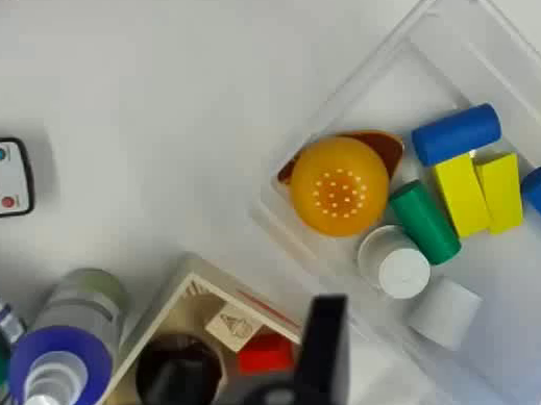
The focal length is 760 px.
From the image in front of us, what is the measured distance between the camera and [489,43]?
0.569 meters

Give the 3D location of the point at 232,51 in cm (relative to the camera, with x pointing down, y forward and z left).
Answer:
(-10.6, 55.8, 2.5)

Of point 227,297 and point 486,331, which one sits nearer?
point 227,297

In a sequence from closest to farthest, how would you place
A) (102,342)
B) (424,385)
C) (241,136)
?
(102,342) → (424,385) → (241,136)

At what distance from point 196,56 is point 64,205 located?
0.137 meters

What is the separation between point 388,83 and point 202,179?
0.503 feet

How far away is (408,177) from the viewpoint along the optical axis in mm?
577

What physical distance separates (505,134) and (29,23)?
0.343 m

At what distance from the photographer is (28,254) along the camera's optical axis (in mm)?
561

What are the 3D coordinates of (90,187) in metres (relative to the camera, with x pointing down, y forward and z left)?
(-0.009, 0.560, 0.121)

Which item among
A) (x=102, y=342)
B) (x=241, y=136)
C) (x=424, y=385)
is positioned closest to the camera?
(x=102, y=342)

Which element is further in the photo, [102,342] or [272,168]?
[272,168]

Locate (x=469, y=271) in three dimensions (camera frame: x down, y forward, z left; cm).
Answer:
(5.5, 59.6, -15.9)

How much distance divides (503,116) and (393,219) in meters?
0.119

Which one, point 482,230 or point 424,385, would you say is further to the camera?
point 482,230

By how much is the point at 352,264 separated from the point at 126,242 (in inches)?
6.47

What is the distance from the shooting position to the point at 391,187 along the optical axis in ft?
1.898

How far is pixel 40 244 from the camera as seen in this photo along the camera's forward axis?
0.561 metres

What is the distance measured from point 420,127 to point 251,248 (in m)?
0.154

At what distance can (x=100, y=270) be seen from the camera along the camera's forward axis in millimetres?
568

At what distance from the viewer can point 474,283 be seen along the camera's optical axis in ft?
1.963

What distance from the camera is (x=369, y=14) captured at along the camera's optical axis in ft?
1.854

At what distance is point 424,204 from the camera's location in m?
0.552
